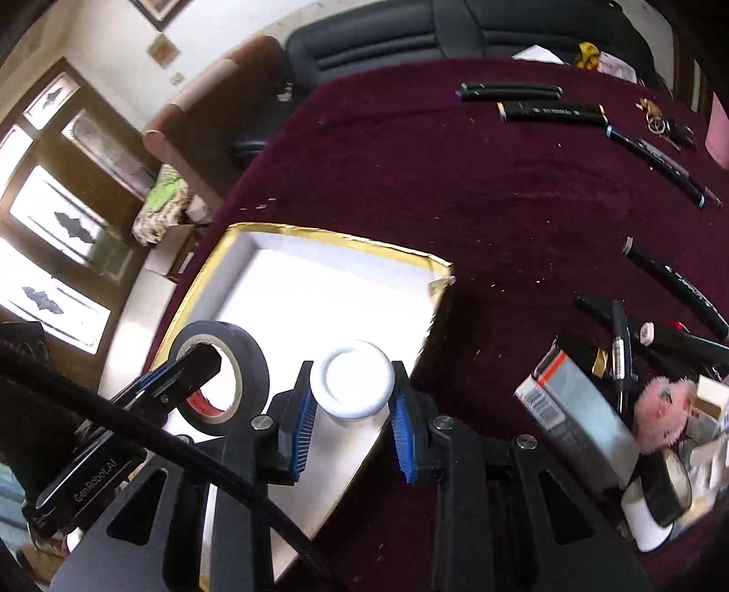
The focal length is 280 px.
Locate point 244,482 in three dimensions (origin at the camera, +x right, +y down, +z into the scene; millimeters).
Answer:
(-25, 43, 53)

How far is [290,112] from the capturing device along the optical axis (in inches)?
39.76

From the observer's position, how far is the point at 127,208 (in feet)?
6.599

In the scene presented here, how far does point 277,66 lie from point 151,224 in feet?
4.479

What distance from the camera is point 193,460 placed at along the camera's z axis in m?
0.047

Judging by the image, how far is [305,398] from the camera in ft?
0.317

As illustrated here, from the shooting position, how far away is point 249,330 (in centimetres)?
23.4

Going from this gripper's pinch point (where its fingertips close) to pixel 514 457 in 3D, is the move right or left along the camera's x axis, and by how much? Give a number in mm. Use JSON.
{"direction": "right", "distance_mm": 46}

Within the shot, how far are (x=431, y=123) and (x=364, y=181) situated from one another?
0.368 feet

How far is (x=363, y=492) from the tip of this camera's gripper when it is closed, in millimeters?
84

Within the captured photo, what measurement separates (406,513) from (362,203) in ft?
0.806

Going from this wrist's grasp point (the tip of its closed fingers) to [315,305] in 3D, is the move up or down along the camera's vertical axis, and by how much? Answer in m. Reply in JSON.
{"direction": "up", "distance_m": 0.032}

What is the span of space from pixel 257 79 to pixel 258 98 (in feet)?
0.367

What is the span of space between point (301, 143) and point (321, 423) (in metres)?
0.349

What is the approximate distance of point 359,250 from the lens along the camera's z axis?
18.2 cm

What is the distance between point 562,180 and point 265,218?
0.994ft

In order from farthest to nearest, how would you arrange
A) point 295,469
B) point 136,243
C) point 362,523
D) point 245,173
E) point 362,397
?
point 136,243 > point 245,173 > point 362,523 > point 362,397 > point 295,469

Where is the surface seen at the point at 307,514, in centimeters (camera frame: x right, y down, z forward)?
(-2.9, 14.4, 14.7)

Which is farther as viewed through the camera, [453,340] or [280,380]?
[280,380]

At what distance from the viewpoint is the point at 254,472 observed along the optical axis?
0.195 ft

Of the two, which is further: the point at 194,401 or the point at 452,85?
the point at 452,85

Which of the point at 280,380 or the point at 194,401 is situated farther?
the point at 280,380

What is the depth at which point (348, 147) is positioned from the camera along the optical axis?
29.8cm

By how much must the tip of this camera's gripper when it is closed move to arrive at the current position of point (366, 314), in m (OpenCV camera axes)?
(0.009, -0.026, 0.065)

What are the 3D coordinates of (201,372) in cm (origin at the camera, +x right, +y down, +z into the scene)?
(-6.9, 3.4, 11.4)

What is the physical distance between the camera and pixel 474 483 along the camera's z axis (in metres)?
0.054

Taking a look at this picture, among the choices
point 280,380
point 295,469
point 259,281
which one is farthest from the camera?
point 259,281
